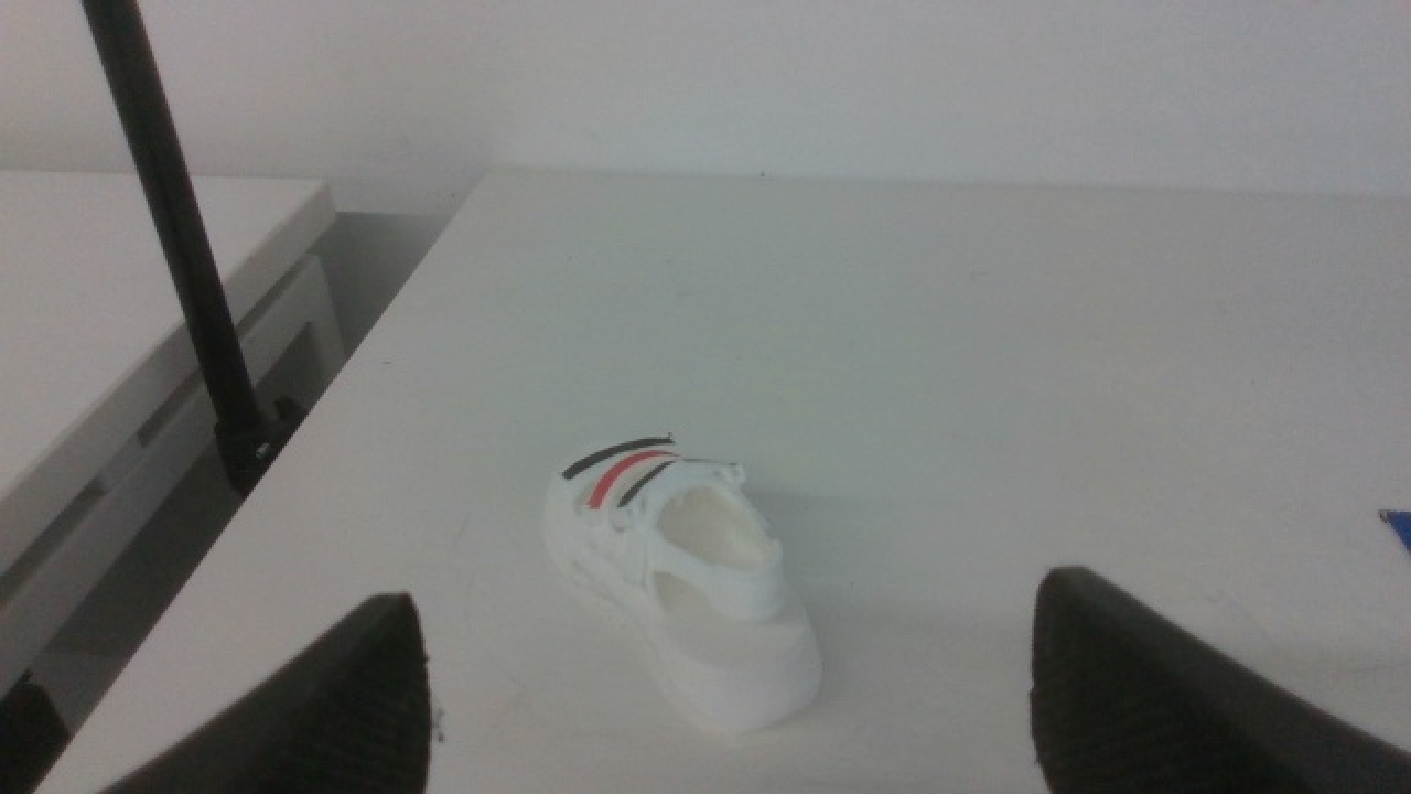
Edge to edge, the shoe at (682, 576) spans 2.1 inches.
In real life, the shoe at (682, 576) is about 4.1 inches long.
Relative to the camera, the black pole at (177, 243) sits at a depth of 17.6 inches.
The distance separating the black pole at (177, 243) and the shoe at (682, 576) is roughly 12.1 inches.
